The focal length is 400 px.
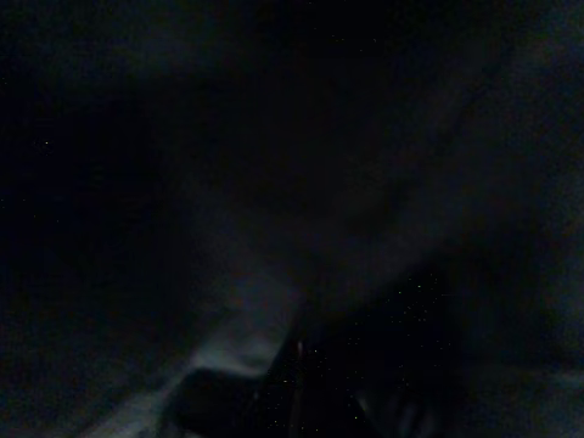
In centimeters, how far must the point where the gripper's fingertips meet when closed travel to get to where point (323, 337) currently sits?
1.6

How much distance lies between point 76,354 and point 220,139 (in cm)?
8.6

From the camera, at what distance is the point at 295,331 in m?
0.111

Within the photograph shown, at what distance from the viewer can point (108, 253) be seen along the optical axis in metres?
0.115

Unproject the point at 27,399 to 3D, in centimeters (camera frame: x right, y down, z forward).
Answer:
(-8.9, 6.1, 13.4)

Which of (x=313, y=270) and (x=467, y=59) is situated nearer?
(x=467, y=59)

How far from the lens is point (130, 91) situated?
0.098 meters

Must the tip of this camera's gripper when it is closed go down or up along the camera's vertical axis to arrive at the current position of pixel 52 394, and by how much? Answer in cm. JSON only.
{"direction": "down", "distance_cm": 2.4}

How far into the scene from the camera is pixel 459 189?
94mm

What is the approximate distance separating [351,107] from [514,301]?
0.208 ft

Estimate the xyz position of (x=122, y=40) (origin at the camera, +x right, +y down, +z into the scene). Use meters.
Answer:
(-0.040, -0.042, 0.094)

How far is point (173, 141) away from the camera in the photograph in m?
0.101

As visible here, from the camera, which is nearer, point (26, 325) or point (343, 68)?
point (343, 68)

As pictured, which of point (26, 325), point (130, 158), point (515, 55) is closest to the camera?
point (515, 55)

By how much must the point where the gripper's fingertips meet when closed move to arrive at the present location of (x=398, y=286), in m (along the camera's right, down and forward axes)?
(0.025, -0.017, 0.008)

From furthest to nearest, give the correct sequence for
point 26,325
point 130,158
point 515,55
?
point 26,325, point 130,158, point 515,55

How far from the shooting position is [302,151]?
97mm

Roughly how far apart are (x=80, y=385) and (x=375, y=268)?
0.104 metres

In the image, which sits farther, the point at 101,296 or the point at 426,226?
the point at 101,296

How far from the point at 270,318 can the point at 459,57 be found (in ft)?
0.265

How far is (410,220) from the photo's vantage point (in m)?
0.098

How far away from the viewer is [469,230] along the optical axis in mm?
96

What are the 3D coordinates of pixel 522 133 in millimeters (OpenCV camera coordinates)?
(53, -20, 88)

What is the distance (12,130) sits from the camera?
106 mm

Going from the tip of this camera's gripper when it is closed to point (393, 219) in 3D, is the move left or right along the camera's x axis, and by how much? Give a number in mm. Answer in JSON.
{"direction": "right", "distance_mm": 23}

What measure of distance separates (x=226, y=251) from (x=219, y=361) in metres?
0.036

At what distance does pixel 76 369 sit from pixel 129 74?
0.309 feet
